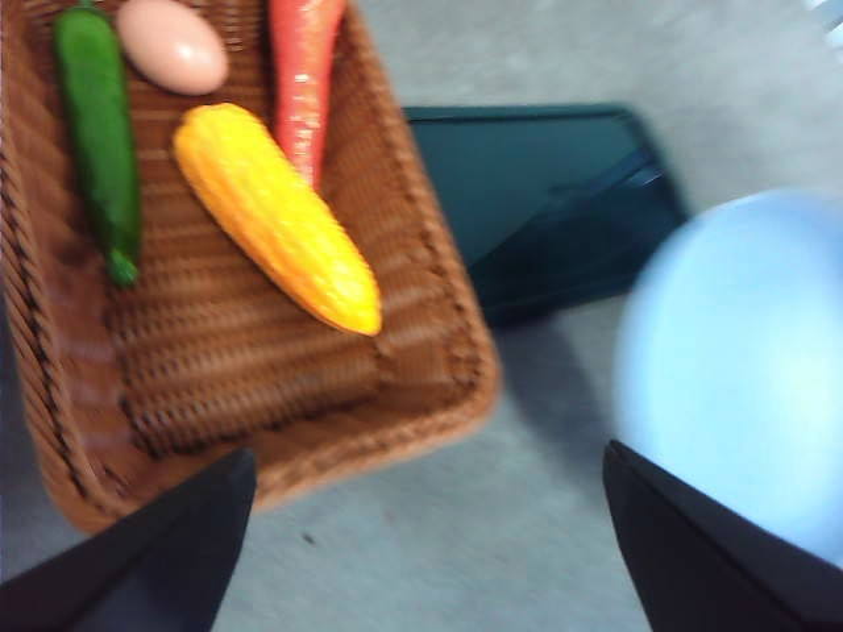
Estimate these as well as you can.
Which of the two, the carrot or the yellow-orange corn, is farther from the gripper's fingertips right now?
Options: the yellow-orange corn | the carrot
the carrot
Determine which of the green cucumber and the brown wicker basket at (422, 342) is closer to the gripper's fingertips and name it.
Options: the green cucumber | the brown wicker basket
the brown wicker basket
